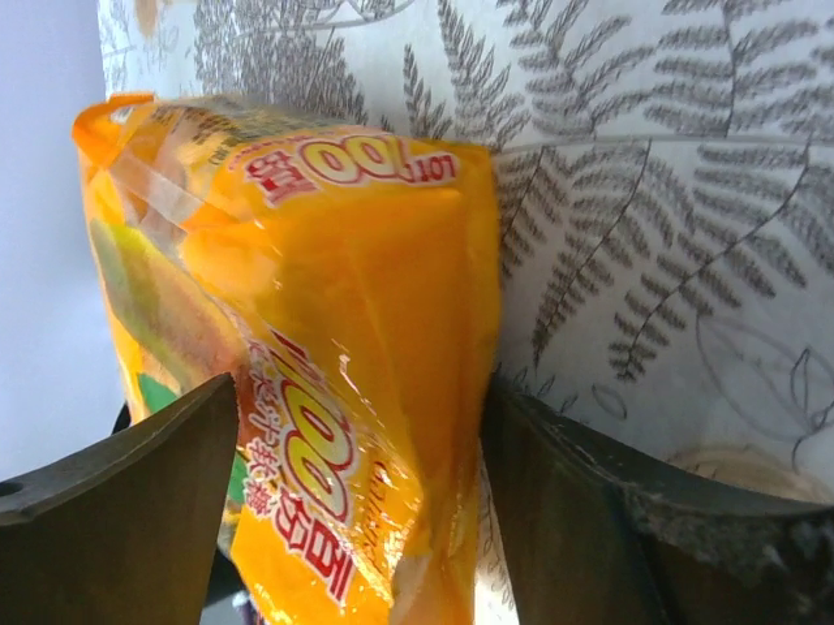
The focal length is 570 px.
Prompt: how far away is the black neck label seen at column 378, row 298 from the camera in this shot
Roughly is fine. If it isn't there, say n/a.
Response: n/a

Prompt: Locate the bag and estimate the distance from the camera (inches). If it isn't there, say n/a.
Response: column 351, row 391, 4 inches

